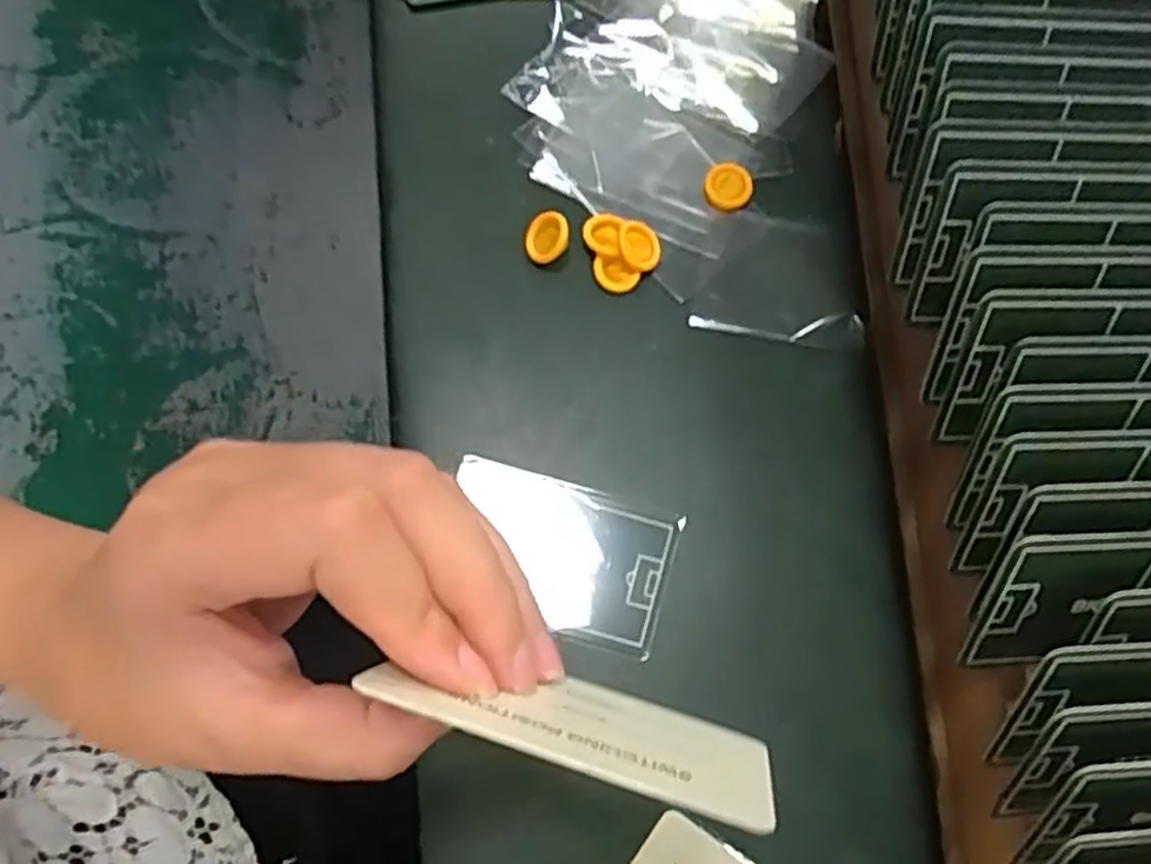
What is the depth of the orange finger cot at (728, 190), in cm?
35.0
